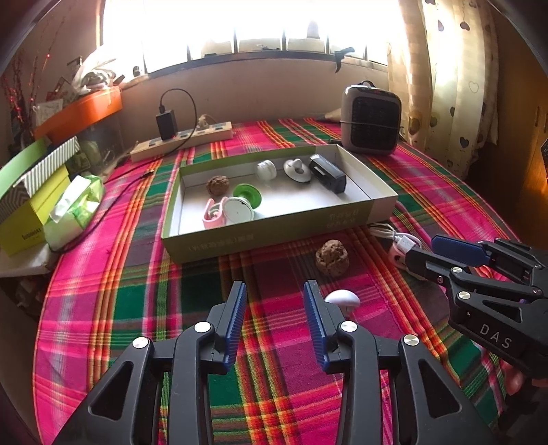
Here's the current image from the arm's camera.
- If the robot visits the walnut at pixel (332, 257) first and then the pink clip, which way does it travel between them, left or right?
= left
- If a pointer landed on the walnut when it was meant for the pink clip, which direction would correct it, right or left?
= left
